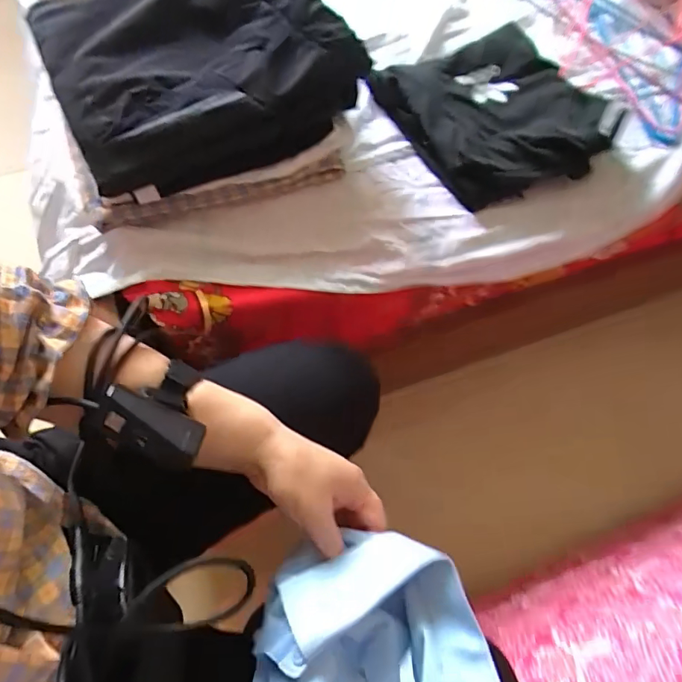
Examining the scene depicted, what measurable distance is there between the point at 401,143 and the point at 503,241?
0.570 feet

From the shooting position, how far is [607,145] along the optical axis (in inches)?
21.31

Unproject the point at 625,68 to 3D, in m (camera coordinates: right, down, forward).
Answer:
(0.382, -0.366, 0.637)

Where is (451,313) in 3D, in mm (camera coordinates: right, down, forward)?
(169, -41, 722)

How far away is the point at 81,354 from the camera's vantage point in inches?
13.31

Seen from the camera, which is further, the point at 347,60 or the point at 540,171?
the point at 540,171

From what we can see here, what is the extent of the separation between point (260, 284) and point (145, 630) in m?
0.328

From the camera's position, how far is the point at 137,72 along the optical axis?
47.0cm

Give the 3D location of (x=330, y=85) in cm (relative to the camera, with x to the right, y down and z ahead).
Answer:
(-1.0, -26.3, 49.2)

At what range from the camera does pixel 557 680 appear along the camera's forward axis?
476 millimetres

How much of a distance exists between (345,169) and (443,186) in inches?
4.69

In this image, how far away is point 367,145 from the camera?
1.907 ft

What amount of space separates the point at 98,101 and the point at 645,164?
0.625 m

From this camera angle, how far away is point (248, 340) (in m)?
0.534

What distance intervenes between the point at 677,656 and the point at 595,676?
0.281 ft

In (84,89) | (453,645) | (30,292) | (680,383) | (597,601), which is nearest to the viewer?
(30,292)

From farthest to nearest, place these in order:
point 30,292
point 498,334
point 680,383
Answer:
point 680,383 > point 498,334 > point 30,292

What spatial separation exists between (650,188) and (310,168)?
41.4 centimetres

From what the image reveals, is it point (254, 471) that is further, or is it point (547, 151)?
point (547, 151)

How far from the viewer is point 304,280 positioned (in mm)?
516

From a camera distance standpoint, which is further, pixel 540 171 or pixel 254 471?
pixel 540 171

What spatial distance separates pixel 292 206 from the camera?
1.793ft

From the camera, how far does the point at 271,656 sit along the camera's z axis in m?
0.346
